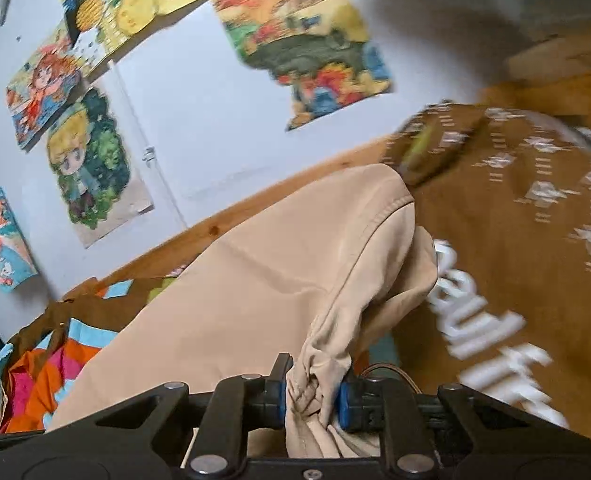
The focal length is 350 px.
- what depth is the spot at column 306, row 114 at
Report lengths in centimeters.
- The spot at column 306, row 114 sits about 69.8 centimeters away.
- Let me know the depth of the spot at column 495, row 248. Report lengths in centimeters.
- 34.8 centimeters.
- Which of these two is further from the camera: the spot at column 561, row 413, the spot at column 170, row 134?
- The spot at column 170, row 134 is more distant.
- Guess how far the spot at column 540, row 234 is from the lens. Report lengths in centimeters.
- Approximately 30.2 centimeters.
- I'd like to know the distance between the spot at column 495, row 248 and the spot at column 172, row 133. Report lengths in centimeters.
- I get 68.6 centimeters.
- Any idea how far the spot at column 561, row 413 is from the spot at column 348, row 181 in centimeters?
- Straight line: 20.3 centimeters.
